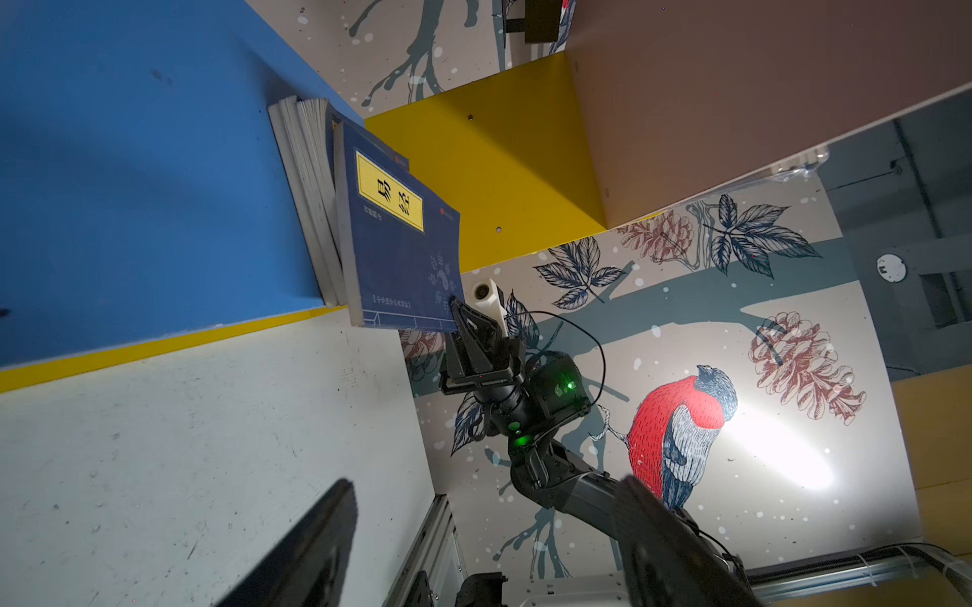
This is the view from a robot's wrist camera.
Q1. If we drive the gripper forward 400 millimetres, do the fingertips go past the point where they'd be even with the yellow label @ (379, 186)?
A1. Yes.

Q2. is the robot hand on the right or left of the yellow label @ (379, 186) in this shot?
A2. right

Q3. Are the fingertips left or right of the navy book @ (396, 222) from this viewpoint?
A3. right

